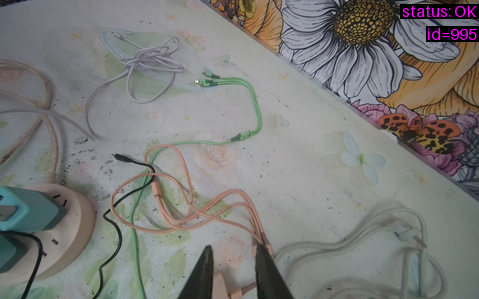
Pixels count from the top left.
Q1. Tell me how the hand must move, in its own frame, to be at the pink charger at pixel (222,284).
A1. Left: 1.3 cm, down: 13.3 cm and forward: 5.6 cm

